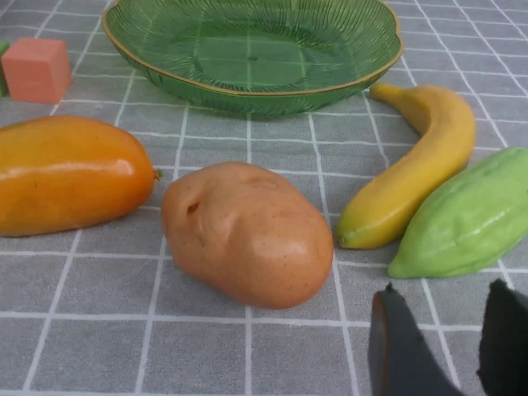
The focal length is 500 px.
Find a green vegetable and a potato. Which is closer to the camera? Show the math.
Green vegetable: at (479, 211), depth ≈ 25.9 cm
Potato: at (245, 234), depth ≈ 21.9 cm
Comparison: 21.9 < 25.9
Answer: potato
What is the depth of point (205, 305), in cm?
25.5
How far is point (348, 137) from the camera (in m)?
0.370
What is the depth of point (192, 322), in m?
0.248
